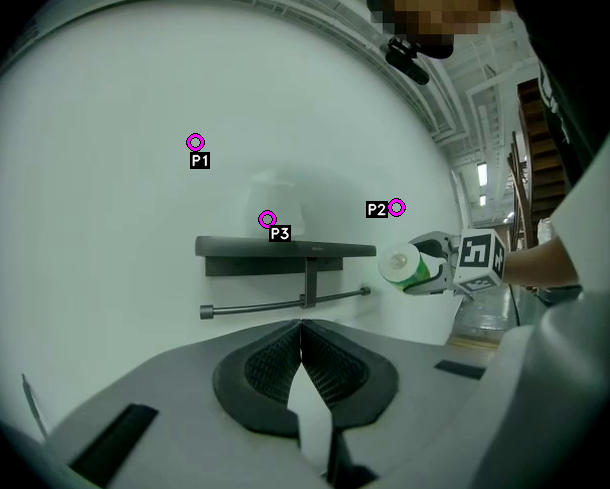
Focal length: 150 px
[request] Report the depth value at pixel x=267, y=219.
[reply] Approximately 0.167 m.
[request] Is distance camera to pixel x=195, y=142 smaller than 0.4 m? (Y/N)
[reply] Y.
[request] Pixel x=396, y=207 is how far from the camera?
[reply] Approximately 0.510 m.
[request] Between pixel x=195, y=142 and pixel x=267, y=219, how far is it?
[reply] Approximately 0.219 m.
